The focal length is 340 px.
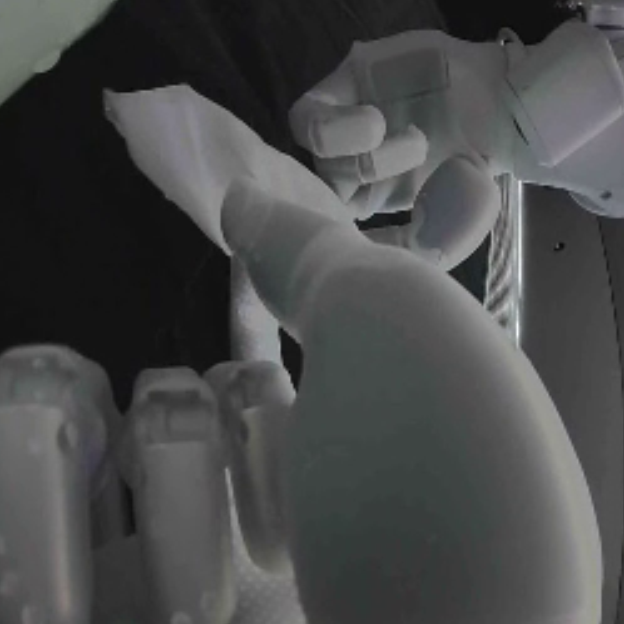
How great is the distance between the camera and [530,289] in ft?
5.640

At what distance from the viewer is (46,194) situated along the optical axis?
42.3 cm

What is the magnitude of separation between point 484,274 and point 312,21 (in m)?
1.590

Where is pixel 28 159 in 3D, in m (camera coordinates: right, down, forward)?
(-0.441, -0.199, 0.401)

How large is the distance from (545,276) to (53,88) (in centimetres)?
217.3

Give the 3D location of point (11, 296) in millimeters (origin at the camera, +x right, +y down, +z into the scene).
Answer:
(-440, -25, 379)

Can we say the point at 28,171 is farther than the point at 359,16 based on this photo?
No

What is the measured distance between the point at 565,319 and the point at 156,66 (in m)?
1.877

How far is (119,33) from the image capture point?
0.511 metres

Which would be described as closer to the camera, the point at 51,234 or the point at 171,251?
the point at 51,234

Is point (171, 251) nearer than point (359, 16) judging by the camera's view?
Yes

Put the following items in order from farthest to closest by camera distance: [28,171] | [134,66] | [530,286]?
[530,286] → [134,66] → [28,171]

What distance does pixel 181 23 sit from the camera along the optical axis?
2.026 feet

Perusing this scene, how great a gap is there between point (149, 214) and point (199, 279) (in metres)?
0.137

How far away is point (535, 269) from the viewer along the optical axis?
176.1cm

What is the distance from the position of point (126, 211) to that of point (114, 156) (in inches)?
3.31

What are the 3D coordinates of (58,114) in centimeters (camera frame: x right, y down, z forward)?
(-41.7, -27.0, 43.5)

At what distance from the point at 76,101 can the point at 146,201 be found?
0.196 meters

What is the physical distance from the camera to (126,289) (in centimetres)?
51.9

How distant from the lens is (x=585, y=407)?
116.4 centimetres

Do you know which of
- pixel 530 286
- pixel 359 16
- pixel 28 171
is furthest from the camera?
pixel 530 286

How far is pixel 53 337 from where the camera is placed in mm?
423

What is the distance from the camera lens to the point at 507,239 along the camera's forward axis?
6.662 ft
